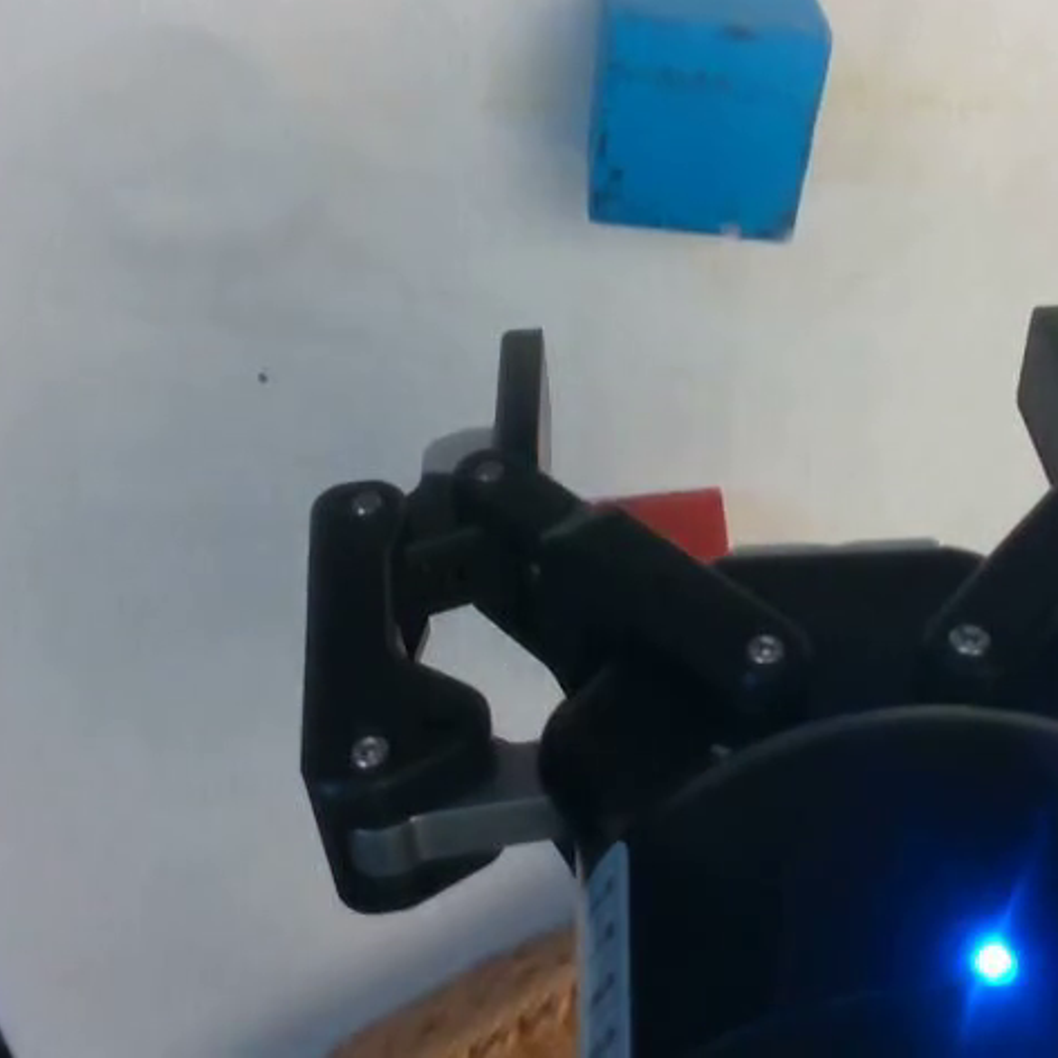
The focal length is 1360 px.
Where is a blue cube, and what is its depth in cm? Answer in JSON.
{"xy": [707, 106], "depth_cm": 30.7}
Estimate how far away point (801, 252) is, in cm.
38.3
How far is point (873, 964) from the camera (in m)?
0.101
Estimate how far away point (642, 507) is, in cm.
42.6
